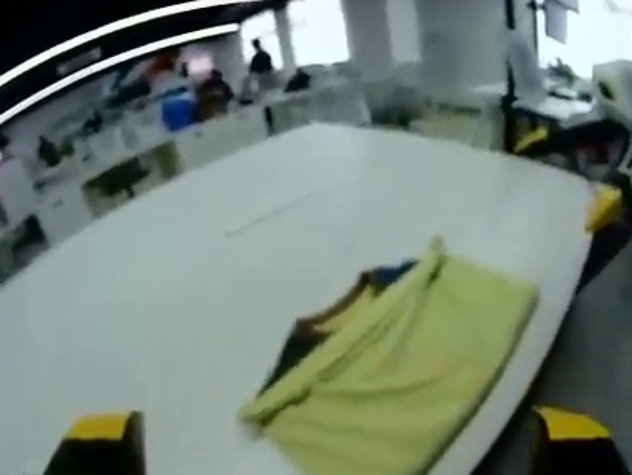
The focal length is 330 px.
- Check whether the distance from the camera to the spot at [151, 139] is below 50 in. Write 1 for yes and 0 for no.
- 0
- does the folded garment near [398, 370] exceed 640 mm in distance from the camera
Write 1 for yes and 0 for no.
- 0
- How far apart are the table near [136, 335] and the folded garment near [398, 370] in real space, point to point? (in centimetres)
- I get 38.6 cm.
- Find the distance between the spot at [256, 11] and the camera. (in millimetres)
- Around 4973 mm.
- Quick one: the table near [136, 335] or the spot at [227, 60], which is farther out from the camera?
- The spot at [227, 60] sits farther back.
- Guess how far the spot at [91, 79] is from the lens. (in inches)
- Maybe 171.1 in.
